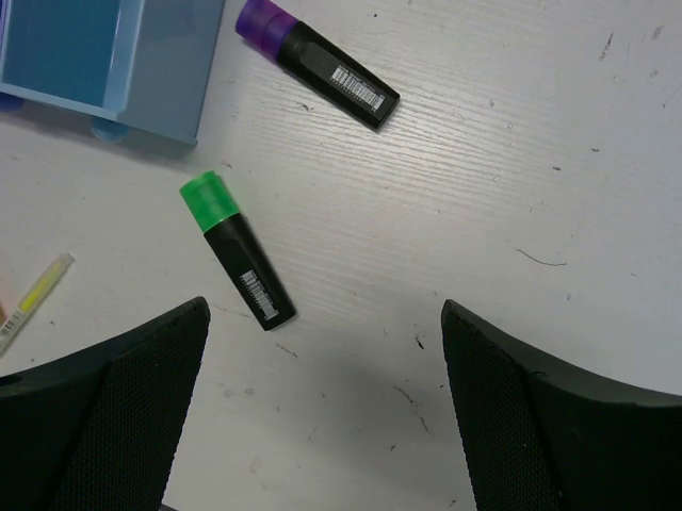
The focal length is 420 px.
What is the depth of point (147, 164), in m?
0.28
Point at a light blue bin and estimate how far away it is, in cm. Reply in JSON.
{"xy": [108, 54], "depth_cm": 26.9}
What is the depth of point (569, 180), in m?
0.23
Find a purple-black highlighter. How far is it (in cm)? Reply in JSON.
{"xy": [318, 63], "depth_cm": 23.9}
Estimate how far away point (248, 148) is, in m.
0.26
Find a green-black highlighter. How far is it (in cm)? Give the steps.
Pixel: (237, 250)
Edges: (196, 177), (280, 325)
Span in the image = sqrt((280 - 196)**2 + (325 - 177)**2) = 170 px
Real span ~ 10.6 cm
Distance from the camera = focal length * real span / span in the image = 420 * 10.6 / 170 = 26.2 cm
